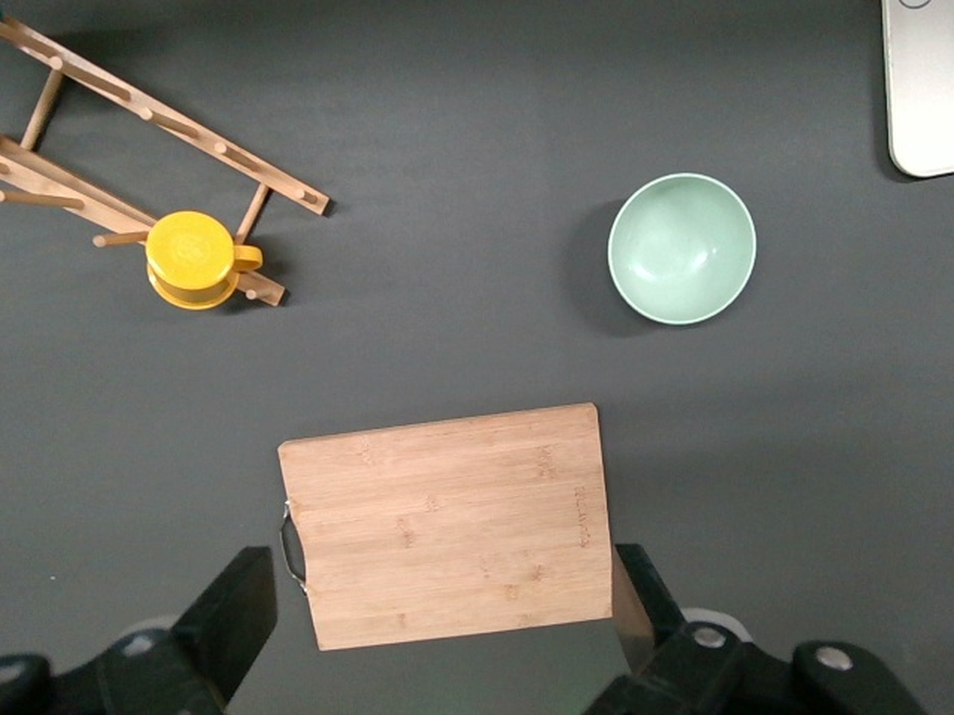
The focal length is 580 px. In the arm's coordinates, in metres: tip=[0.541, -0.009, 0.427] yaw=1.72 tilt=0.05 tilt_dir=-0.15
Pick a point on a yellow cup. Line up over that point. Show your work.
Yellow cup: pixel (194, 256)
Where the gripper would land: (478, 366)
Gap right in the picture: about -0.229 m
Gap up in the picture: about 0.112 m
Picture right, in the arm's axes = (cos(yaw), sin(yaw)) = (cos(1.72), sin(1.72)) = (-0.149, 0.989)
Picture up, in the arm's axes = (-sin(yaw), cos(yaw)) = (-0.989, -0.149)
Move = gap right * picture right + gap up * picture up = -0.229 * (-0.149, 0.989) + 0.112 * (-0.989, -0.149) = (-0.077, -0.243) m
Target = tip + move = (0.541, -0.009) + (-0.077, -0.243) = (0.464, -0.252) m
Distance to move = sqrt((-0.077)^2 + (-0.243)^2) = 0.255 m
Lined up already (within 0.02 m)? 0.255 >= 0.02, so no
